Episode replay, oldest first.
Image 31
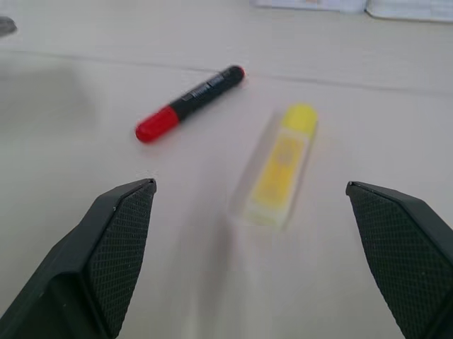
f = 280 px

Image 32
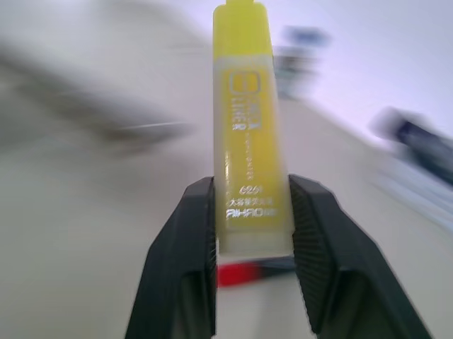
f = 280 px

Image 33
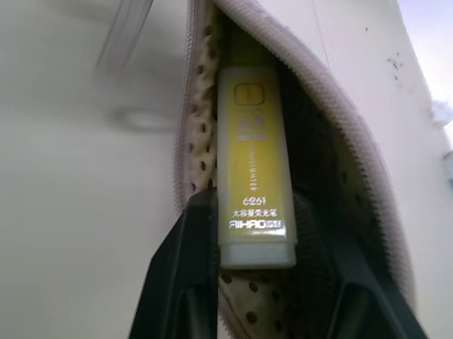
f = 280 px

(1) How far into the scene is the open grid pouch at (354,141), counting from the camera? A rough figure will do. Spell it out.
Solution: Sixty-nine millimetres
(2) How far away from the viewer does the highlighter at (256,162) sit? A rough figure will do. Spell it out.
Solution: Eighty-six millimetres
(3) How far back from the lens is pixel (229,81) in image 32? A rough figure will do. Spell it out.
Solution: One hundred three millimetres
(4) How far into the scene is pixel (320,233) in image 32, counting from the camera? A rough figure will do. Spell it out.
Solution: Sixty-five millimetres
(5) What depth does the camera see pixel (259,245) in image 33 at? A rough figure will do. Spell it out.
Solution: Seventy-five millimetres
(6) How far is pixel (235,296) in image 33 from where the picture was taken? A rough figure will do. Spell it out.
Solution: Eighty-five millimetres
